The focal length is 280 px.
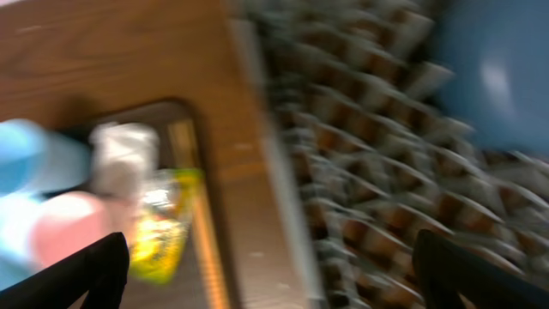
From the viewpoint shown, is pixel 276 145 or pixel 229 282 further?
pixel 229 282

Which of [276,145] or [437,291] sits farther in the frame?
[276,145]

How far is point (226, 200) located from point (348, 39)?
245 millimetres

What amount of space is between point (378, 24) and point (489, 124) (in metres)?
0.169

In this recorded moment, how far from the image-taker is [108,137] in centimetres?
33.9

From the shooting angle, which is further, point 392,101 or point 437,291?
point 392,101

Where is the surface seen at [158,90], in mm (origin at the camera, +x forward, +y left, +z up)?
(367, 150, 83)

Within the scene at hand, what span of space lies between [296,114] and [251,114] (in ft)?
0.189

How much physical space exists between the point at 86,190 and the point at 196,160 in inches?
5.79

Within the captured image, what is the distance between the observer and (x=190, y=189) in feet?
0.999

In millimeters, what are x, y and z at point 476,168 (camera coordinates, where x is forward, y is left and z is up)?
(301, -223, -17)

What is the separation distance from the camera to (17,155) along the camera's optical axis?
0.301m

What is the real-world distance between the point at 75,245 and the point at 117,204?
0.206ft

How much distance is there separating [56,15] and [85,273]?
48.7 centimetres

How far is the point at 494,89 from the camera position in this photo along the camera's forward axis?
231mm

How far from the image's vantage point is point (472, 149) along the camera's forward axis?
0.990 ft

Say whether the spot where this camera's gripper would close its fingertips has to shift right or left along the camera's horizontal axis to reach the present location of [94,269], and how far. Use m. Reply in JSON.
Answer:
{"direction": "left", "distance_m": 0.043}

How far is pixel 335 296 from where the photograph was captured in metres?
0.301

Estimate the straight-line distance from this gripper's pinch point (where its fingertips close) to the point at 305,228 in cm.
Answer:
22.7

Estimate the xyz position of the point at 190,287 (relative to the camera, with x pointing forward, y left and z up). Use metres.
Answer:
(0.319, 0.093, -0.155)

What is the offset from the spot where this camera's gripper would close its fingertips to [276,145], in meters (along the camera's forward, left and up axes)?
(0.144, -0.004, 0.041)

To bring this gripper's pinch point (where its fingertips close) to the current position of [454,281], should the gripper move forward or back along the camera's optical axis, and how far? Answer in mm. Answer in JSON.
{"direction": "back", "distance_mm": 32}

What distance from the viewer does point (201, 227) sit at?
1.064ft

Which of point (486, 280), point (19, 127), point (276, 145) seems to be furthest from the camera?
point (19, 127)

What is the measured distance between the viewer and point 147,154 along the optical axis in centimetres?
33.5

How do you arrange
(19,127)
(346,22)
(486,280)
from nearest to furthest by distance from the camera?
(486,280), (19,127), (346,22)

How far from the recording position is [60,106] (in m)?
0.376
